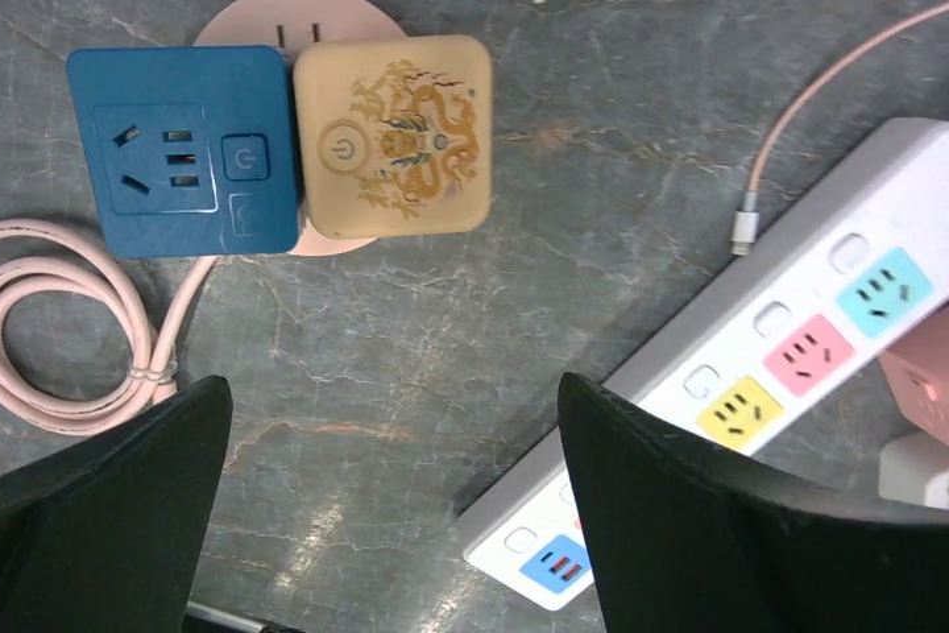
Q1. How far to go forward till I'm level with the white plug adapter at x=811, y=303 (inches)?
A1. About 3.5 in

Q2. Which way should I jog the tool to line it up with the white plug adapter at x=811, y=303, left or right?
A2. Right

